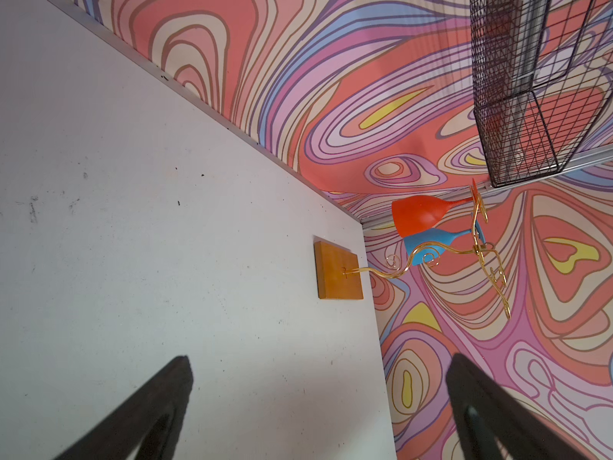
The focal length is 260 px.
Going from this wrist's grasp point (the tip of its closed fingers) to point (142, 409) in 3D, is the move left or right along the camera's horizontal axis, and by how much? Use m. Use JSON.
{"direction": "left", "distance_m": 0.047}

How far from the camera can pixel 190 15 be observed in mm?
330

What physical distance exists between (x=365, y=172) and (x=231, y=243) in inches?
17.25

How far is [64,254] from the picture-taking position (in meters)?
0.23

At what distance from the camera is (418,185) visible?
30.91 inches

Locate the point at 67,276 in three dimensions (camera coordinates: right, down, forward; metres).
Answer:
(-0.209, 0.038, 0.234)

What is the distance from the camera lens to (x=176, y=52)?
1.208 ft

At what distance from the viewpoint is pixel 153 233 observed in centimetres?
30.4

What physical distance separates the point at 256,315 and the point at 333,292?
22.8cm

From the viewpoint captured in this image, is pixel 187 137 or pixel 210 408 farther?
pixel 187 137

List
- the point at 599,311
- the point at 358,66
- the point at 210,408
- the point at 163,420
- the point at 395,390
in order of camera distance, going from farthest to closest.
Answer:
the point at 395,390, the point at 599,311, the point at 358,66, the point at 210,408, the point at 163,420

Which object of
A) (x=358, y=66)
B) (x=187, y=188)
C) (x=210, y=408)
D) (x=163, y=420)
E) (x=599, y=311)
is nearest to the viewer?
(x=163, y=420)

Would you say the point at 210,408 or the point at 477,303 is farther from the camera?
the point at 477,303

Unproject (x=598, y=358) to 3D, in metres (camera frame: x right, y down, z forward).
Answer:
(0.676, 0.278, 0.573)

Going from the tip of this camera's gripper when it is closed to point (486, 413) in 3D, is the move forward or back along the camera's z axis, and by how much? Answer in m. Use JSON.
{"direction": "back", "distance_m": 0.022}

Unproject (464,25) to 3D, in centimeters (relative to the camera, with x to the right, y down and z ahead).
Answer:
(23.7, -28.7, 37.2)

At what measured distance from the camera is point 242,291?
0.39 metres

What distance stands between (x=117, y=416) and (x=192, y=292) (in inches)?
10.88

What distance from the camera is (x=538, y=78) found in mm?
464

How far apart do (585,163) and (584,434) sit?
24.38 inches

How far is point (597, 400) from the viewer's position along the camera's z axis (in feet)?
1.84

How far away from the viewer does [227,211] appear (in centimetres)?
40.6

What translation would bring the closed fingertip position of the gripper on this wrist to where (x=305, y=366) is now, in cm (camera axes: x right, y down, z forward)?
(-0.4, 18.3, 37.8)

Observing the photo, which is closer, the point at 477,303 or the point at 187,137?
the point at 187,137

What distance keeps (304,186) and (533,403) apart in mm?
754

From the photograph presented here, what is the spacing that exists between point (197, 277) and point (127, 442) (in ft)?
0.94

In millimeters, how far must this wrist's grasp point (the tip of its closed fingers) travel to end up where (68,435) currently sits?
246
